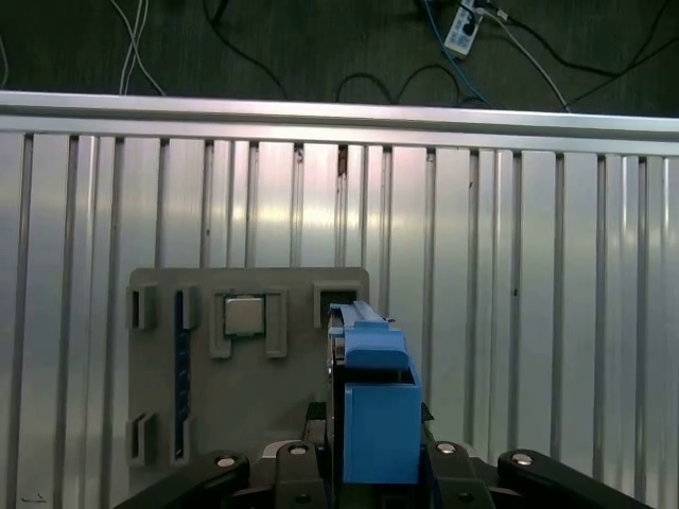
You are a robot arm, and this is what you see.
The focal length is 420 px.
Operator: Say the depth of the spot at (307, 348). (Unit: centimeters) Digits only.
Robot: 36.3
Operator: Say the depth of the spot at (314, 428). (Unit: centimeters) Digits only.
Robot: 13.4
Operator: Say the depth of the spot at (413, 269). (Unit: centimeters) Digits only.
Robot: 37.9
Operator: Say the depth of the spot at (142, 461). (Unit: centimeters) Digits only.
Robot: 33.6
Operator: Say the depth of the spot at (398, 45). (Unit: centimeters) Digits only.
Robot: 123.4
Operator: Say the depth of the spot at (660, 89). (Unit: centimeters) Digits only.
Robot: 127.2
